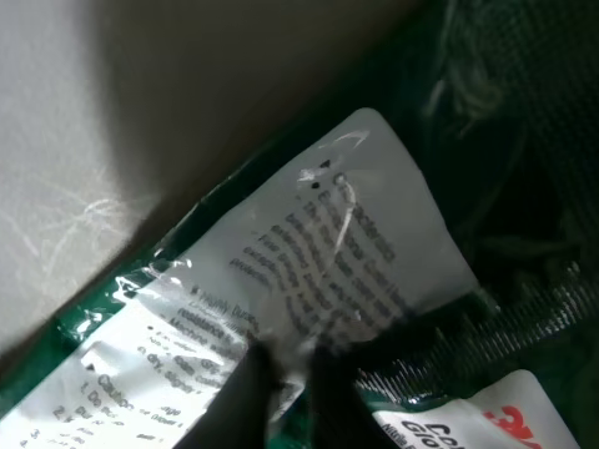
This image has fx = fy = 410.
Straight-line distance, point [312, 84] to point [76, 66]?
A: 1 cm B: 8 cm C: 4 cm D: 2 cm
C
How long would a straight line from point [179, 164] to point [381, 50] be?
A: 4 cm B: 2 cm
A
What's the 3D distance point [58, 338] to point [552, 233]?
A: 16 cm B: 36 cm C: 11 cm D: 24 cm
C
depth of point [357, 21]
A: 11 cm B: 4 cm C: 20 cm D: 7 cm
D
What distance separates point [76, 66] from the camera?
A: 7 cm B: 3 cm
A
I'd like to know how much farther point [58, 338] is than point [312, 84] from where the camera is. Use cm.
2 cm
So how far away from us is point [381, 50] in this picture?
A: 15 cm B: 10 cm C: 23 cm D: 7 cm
D
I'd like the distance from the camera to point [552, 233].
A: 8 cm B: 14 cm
A
